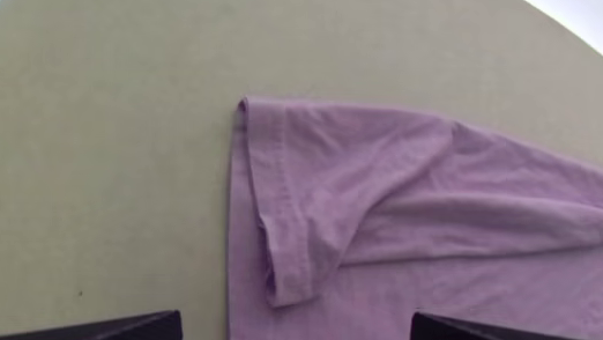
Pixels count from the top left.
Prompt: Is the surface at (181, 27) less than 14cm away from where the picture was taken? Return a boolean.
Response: False

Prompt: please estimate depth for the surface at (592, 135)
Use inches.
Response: 15.4in

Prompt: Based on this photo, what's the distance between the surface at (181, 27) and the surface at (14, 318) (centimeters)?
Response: 22.5cm

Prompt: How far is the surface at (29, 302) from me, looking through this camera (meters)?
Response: 0.181m

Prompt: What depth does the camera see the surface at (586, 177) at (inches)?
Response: 13.9in

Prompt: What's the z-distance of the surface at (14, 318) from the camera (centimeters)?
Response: 17.5cm

